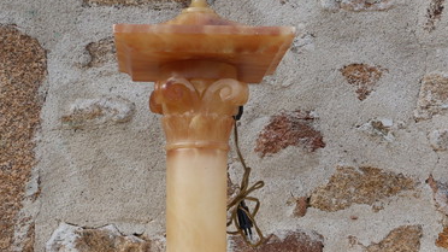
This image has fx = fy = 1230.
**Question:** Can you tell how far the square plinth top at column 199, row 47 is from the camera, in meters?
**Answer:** 1.593

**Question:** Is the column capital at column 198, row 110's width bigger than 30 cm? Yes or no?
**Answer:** No

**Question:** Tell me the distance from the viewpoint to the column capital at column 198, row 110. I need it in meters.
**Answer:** 1.630

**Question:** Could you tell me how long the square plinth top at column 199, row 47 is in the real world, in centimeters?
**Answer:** 22.2

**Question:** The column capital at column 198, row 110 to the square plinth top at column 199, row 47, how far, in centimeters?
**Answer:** 8.4

